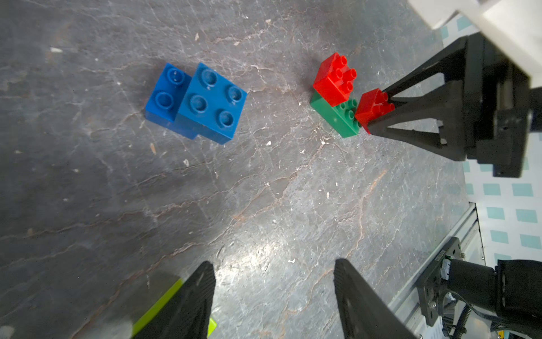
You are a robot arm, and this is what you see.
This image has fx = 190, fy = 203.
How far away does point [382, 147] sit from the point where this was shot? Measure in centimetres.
28.2 centimetres
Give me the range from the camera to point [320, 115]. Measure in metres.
0.213 metres
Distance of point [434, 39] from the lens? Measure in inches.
18.3 inches
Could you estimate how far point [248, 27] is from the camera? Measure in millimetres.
172 millimetres
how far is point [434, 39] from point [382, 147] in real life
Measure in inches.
15.6 inches
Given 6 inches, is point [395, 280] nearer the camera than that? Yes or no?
no
